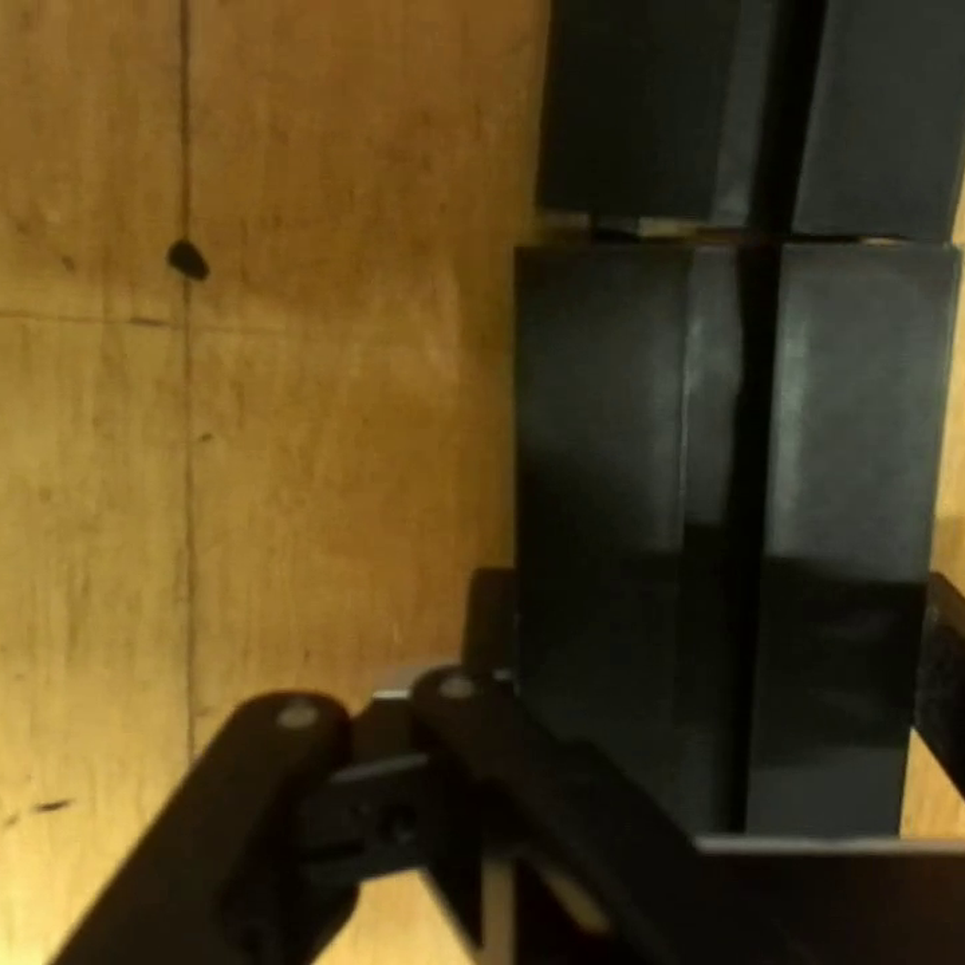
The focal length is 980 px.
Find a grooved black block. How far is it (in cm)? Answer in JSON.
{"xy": [866, 292], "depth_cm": 13.6}
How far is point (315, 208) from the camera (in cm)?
15.5
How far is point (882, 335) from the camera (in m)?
0.14
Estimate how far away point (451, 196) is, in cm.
15.6
